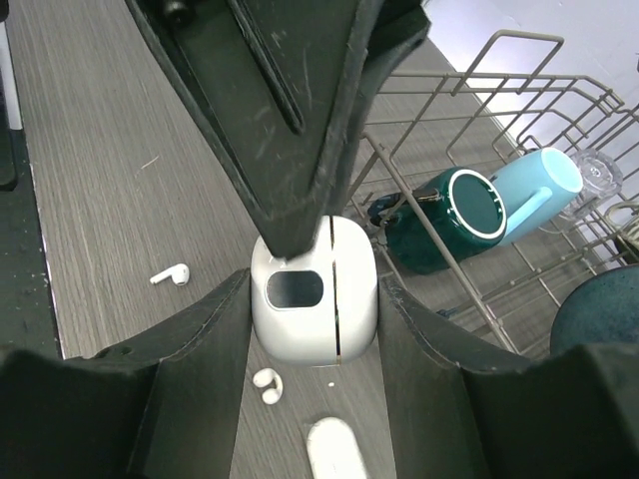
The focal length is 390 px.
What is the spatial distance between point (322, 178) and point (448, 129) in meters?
0.59

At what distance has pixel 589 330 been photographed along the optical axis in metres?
0.33

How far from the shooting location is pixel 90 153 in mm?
373

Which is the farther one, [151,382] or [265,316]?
[265,316]

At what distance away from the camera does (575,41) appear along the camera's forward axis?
1.961 ft

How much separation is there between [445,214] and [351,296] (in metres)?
0.23

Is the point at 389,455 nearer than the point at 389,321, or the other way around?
the point at 389,321

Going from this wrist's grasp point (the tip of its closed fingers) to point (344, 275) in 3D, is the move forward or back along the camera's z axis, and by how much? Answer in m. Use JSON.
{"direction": "back", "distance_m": 0.020}

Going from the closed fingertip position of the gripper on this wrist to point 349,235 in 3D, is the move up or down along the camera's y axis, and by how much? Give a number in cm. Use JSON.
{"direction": "up", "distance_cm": 1.9}

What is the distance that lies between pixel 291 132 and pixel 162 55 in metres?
0.04

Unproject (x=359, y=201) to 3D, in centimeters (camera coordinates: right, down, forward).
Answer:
(4.7, -4.6, 47.1)

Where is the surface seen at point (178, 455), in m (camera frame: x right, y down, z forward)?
(-0.027, 0.040, 0.072)

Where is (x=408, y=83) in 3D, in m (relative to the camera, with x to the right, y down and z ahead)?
(0.150, -0.266, 0.664)

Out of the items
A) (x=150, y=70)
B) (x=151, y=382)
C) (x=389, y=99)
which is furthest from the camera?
(x=389, y=99)

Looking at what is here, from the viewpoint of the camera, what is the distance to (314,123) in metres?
0.10

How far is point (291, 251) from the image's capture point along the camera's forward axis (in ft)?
0.37

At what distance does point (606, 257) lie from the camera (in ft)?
1.71

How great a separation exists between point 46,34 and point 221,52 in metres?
0.46

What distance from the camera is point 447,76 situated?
15.42 inches

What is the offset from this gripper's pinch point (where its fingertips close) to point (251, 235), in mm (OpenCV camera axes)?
(-67, -22, 242)

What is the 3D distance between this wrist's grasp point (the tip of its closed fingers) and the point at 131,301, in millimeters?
228

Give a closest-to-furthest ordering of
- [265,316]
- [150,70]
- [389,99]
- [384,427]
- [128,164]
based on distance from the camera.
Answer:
[265,316], [384,427], [128,164], [150,70], [389,99]

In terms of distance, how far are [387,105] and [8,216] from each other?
495 mm

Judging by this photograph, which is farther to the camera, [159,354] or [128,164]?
[128,164]

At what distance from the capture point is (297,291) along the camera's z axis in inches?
5.10

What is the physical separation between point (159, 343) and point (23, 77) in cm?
44.9

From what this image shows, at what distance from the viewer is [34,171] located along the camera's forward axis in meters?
0.34
